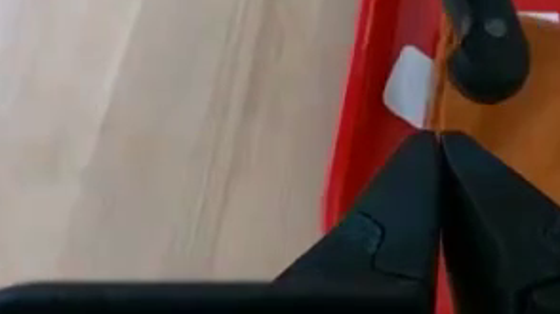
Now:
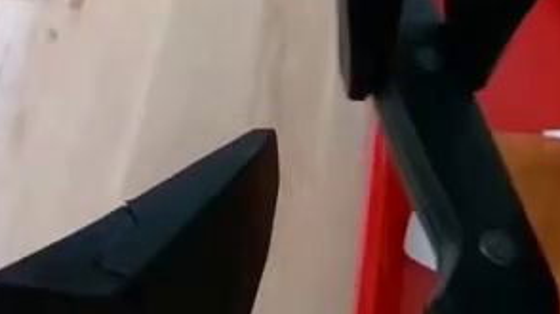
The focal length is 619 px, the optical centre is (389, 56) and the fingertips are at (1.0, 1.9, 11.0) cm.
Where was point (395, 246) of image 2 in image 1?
[375, 93]
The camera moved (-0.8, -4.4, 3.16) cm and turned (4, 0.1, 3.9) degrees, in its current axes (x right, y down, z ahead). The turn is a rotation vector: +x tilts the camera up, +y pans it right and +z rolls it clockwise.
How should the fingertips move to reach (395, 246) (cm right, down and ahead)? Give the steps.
In image 1: (375, 93)
Lens distortion: small
With the camera's turn undone = (375, 93) rotated by (-4, -0.1, -3.9) degrees = (378, 138)
Disparity in y = 138 − 246 = -108 px
Pixels from centre = 138 − 56 = 82 px
Depth = (focal length × move down − pixels from centre × move ahead) ÷ disparity = (619 × (-4.4) − 82 × 3.16) ÷ (-108) = (-2723.6 − 259.12) ÷ (-108) = -2982.72 ÷ (-108) = 27.6 cm
Right of the camera = (x − centre x) × depth ÷ focal length = (395 − 389) × 27.6 ÷ 619 = 0.3 cm
Down from the camera = (y − centre y) × depth ÷ focal length = (246 − 56) × 27.6 ÷ 619 = 8.5 cm
Offset = (right, down, depth) − fingertips = (0.3, 8.5, 27.6) − (1.0, 1.9, 11.0) = (-0.7, 6.6, 16.6) cm
Between the fingers? no
